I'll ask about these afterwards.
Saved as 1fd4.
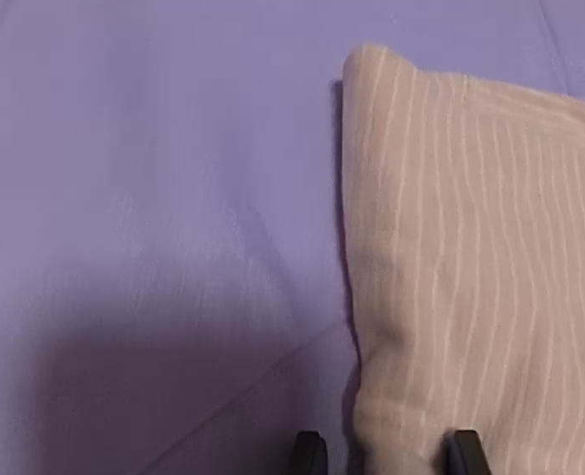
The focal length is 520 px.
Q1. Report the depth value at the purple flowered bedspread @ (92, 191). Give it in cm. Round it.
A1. 14cm.

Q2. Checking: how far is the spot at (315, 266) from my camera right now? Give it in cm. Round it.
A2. 13cm.

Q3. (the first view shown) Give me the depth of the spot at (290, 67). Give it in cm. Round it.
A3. 17cm.

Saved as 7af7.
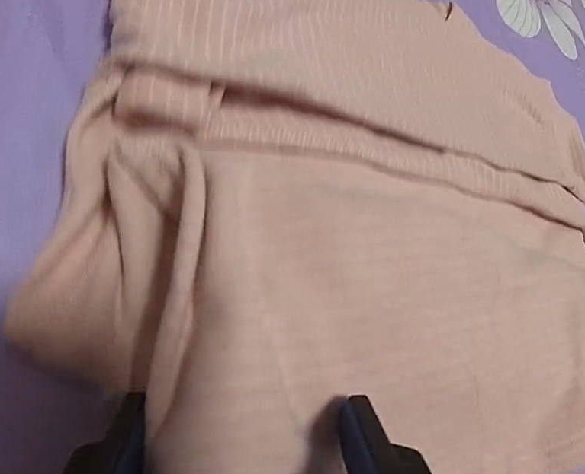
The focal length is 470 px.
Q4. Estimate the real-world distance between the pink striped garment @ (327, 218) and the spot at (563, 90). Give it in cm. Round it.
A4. 38cm.

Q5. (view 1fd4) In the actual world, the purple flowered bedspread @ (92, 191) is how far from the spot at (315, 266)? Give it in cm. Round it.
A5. 7cm.

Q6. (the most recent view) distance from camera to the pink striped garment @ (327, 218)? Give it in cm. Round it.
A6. 15cm.

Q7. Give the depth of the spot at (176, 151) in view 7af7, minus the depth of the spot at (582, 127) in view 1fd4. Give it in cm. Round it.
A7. -3cm.

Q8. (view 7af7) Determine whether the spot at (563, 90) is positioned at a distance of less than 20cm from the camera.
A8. No.

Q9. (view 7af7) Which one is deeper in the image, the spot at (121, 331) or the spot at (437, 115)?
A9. The spot at (437, 115).

